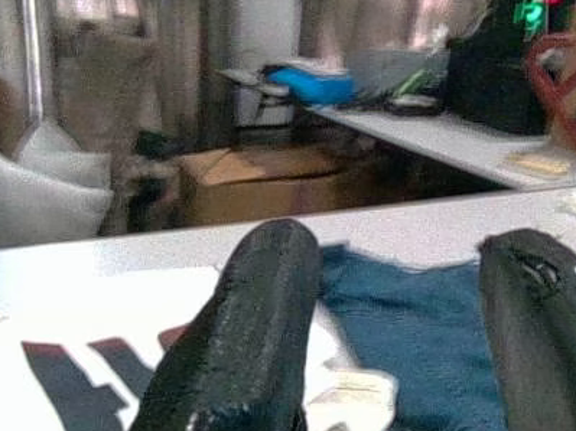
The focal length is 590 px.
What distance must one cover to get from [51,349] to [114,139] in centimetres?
96.9

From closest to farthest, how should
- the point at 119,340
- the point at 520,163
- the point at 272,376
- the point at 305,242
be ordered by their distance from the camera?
1. the point at 272,376
2. the point at 305,242
3. the point at 119,340
4. the point at 520,163

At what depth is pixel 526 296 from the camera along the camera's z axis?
0.07 metres

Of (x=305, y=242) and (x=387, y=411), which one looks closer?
(x=305, y=242)

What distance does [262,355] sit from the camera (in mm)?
66

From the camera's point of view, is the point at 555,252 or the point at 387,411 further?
the point at 387,411

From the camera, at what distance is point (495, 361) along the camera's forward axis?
92 millimetres

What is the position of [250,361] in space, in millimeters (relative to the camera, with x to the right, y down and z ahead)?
(-4, 16, 65)

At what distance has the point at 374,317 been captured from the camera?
0.49 metres

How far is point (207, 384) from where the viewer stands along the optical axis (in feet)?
0.21

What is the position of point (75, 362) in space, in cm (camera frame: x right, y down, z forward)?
(-10.9, 7.6, 32.0)

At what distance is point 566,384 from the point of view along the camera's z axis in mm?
63

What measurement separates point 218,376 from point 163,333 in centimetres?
30.3

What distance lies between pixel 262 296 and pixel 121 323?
30.6 cm

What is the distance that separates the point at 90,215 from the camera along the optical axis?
1.16m

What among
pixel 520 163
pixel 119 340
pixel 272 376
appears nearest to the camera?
pixel 272 376

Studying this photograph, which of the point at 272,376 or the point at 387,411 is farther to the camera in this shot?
the point at 387,411

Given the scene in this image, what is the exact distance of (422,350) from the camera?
1.458ft

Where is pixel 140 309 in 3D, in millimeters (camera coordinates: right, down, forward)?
(-90, 58, 377)

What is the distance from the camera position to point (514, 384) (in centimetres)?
8.1

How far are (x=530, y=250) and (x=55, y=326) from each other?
0.32m
